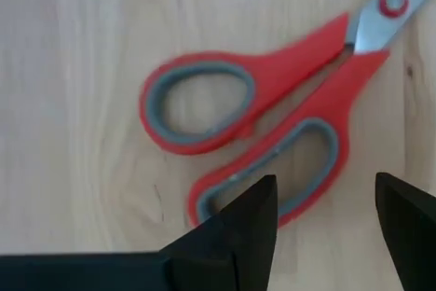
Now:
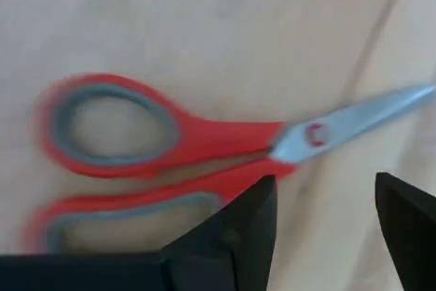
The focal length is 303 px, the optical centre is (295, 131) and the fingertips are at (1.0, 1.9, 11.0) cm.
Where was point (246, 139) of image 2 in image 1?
[319, 47]
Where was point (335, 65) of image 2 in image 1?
out of view
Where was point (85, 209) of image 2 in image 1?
[218, 180]
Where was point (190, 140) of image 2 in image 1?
[266, 80]
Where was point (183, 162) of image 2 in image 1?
[271, 102]
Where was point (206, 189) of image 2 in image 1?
[304, 118]
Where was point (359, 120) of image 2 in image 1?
out of view
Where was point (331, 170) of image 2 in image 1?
[429, 34]
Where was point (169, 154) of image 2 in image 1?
[251, 103]
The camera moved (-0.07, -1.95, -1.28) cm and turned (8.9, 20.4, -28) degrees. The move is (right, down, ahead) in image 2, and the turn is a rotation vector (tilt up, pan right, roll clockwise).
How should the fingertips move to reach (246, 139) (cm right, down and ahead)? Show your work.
In image 1: (319, 47)
Lens distortion: small
Corrected for the turn = (319, 47) rotated by (-8.9, -20.4, 28) degrees = (240, 88)
Disparity in y = 88 - 139 = -51 px
Pixels from centre = 88 - 131 = -43 px
Depth = (focal length * move down - pixels from centre * move ahead) / disparity = (303 * (-1.95) - (-43) * (-1.28)) / (-51) = (-590.85 - 55.04) / (-51) = -645.89 / (-51) = 12.7 cm
Right of the camera = (x - centre x) * depth / focal length = (246 - 295) * 12.7 / 303 = -2.1 cm
Down from the camera = (y - centre y) * depth / focal length = (139 - 131) * 12.7 / 303 = 0.3 cm
From the fingertips = (right, down, depth) - fingertips = (-2.1, 0.3, 12.7) - (1.0, 1.9, 11.0) = (-3.1, -1.6, 1.7) cm
Between the fingers? no
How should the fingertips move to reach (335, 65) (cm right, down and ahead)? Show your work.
In image 1: out of view, so can't triangulate
Depth ≈ 14.9 cm
Right of the camera = (x - centre x) * depth / focal length = (335 - 295) * 14.9 / 303 = 2.0 cm
Down from the camera = (y - centre y) * depth / focal length = (65 - 131) * 14.9 / 303 = -3.2 cm
From the fingertips = (right, down, depth) - fingertips = (2.0, -3.2, 14.9) - (1.0, 1.9, 11.0) = (1.0, -5.1, 3.9) cm
Between the fingers? no
